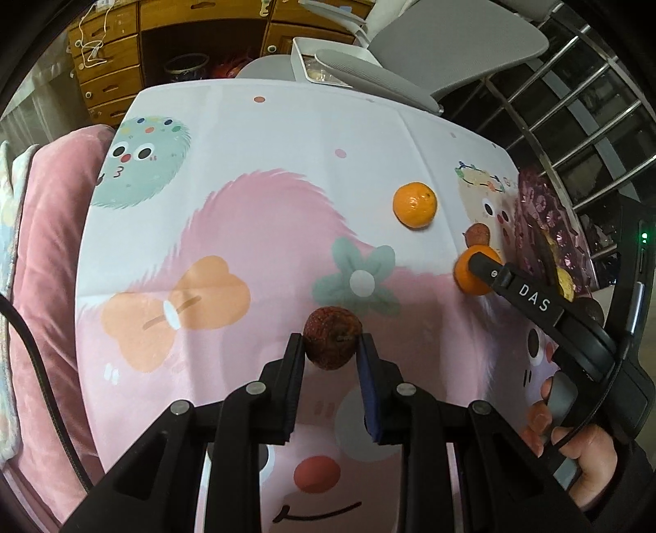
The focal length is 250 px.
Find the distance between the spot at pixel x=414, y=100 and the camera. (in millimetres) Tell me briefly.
309 millimetres.

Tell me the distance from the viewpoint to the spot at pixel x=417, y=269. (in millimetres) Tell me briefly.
213 millimetres or so.

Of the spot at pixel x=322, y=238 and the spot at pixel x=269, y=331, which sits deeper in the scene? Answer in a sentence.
The spot at pixel x=322, y=238 is deeper.

